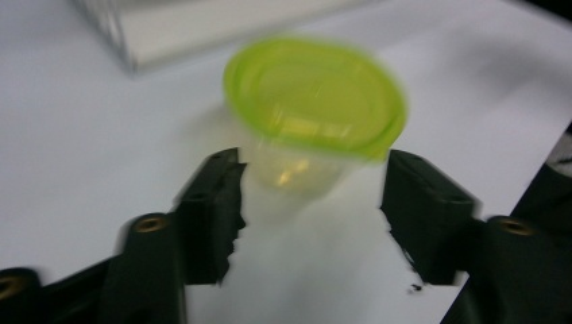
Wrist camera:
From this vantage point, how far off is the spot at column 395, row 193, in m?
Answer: About 0.092 m.
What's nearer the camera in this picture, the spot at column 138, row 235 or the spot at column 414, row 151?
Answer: The spot at column 138, row 235 is nearer.
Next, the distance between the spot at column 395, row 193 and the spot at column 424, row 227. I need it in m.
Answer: Just about 0.017 m.
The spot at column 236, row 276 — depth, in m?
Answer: 0.156 m from the camera.
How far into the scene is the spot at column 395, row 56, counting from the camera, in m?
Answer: 0.336 m from the camera.
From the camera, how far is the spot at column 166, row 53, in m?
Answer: I'd say 0.252 m.
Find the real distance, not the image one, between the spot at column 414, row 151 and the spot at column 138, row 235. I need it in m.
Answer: 0.224 m or so.
